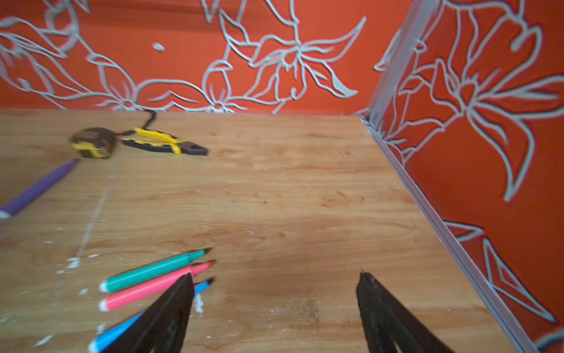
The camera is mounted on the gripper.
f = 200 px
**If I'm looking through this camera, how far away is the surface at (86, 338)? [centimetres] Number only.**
21.1

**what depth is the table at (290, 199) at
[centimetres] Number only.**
35.5

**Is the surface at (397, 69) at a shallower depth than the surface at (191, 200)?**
No.

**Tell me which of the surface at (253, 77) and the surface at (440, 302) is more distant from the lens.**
surface at (253, 77)

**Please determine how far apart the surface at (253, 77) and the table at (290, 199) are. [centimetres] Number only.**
32.7

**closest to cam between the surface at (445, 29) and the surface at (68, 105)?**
surface at (445, 29)

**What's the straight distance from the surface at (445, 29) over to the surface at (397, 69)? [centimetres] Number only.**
11.9

